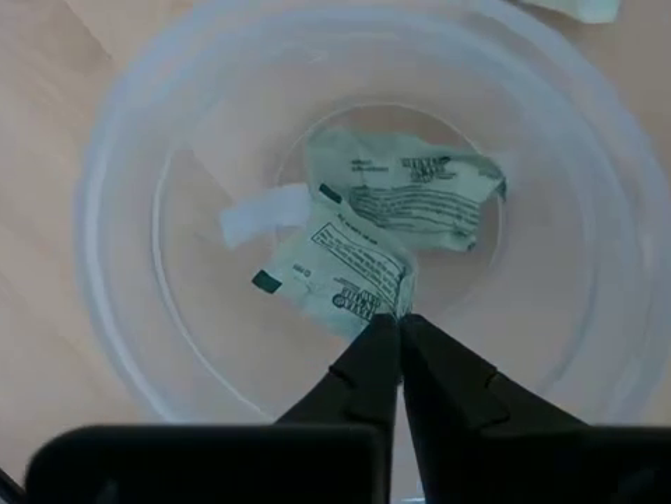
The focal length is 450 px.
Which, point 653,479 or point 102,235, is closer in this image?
point 653,479

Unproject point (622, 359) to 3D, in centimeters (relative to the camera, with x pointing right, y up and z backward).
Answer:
(8.1, -3.0, -12.4)

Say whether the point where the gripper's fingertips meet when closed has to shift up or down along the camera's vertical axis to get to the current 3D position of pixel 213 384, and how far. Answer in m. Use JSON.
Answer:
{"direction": "down", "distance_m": 0.028}

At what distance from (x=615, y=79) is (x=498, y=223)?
42 mm

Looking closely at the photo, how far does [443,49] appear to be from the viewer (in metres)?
0.11

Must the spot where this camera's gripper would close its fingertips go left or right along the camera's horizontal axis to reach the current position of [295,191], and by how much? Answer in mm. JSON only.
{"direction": "left", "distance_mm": 26}

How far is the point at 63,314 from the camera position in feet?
0.55

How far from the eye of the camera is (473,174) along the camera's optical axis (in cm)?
10.9

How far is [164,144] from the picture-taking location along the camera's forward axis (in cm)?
13.3

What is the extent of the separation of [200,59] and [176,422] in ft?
0.42

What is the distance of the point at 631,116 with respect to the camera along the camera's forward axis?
102 millimetres

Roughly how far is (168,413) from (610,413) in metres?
0.15

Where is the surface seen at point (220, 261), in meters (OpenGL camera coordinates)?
(-0.036, -0.003, -0.143)

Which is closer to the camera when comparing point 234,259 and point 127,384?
point 234,259

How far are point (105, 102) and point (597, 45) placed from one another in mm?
130

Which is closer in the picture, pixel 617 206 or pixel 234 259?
pixel 617 206

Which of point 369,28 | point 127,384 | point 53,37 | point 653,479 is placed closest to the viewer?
point 653,479

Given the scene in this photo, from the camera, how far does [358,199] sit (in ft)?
0.39

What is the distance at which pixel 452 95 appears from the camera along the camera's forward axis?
0.11 m

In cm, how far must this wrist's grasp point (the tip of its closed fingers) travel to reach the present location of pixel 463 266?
3.1

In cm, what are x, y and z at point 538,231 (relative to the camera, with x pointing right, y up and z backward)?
(5.4, 0.5, -11.7)

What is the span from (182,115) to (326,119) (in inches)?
1.65

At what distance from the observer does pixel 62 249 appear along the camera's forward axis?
0.16m

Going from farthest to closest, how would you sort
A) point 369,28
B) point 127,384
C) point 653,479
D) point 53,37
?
point 127,384 > point 53,37 > point 369,28 > point 653,479

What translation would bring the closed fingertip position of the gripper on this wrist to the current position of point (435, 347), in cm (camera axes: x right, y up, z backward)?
(0.4, 0.1, 2.4)

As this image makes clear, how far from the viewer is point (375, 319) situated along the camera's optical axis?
103 mm

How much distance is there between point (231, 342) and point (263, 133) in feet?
0.23
